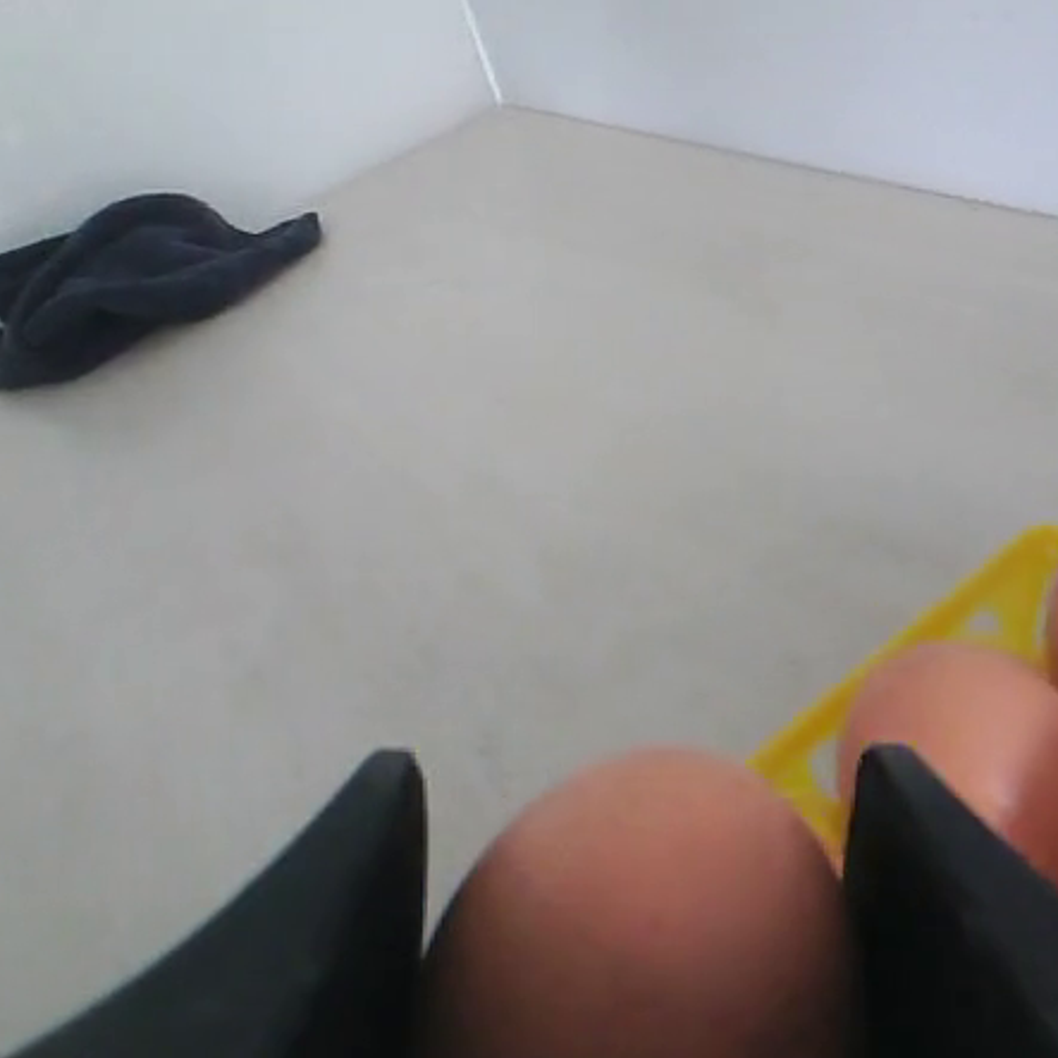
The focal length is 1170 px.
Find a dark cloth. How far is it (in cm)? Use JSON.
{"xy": [127, 268], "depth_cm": 66.7}
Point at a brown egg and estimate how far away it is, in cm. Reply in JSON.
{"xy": [638, 954], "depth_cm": 9.2}
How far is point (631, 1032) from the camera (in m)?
0.089
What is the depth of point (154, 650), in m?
0.417
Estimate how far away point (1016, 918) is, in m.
0.086
